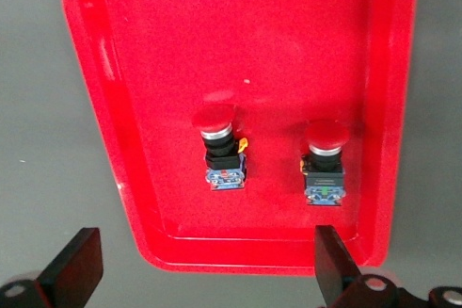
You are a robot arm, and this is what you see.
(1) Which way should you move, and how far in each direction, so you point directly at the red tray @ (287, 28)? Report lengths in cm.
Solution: right by 5.6, then up by 11.9
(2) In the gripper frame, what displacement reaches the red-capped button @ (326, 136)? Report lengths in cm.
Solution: right by 9.2, then up by 2.8, then forward by 15.6
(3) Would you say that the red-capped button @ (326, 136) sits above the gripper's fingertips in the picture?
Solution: yes
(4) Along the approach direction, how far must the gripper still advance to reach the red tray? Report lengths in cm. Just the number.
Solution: 14.9
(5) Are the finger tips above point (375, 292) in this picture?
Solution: yes
